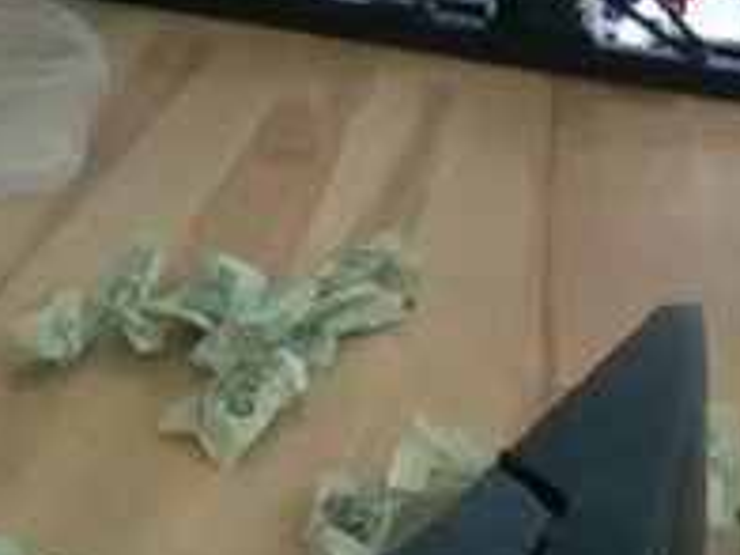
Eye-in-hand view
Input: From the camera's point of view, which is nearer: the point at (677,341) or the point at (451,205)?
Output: I'd say the point at (677,341).
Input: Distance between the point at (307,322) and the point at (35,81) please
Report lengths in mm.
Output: Estimated: 161 millimeters.
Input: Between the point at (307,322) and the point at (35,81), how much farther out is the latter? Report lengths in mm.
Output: by 78 millimeters
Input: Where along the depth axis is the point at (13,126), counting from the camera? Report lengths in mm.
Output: Looks like 520 millimeters.
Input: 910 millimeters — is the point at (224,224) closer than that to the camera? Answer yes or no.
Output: yes
